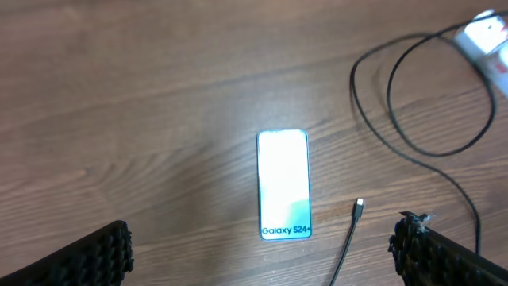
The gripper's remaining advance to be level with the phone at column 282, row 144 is twenty-eight centimetres.
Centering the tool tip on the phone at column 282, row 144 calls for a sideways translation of four centimetres right.
